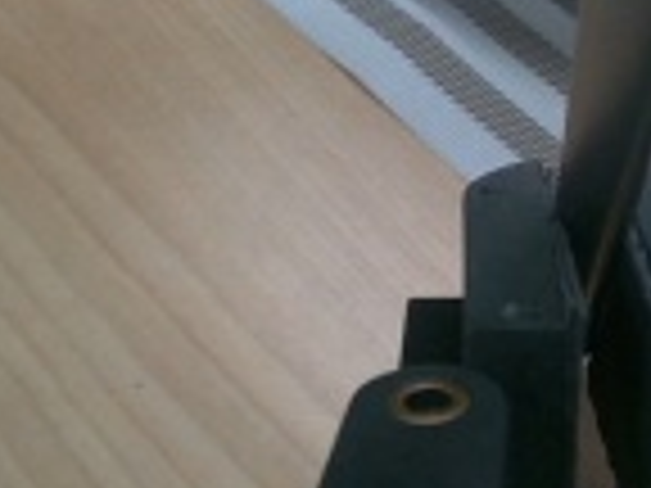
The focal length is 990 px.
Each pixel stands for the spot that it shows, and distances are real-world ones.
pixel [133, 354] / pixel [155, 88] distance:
3.0 inches
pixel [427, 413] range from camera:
2.8 inches
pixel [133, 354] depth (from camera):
8.9 inches
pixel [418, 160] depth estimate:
9.7 inches
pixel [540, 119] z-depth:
9.8 inches
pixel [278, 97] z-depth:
10.3 inches
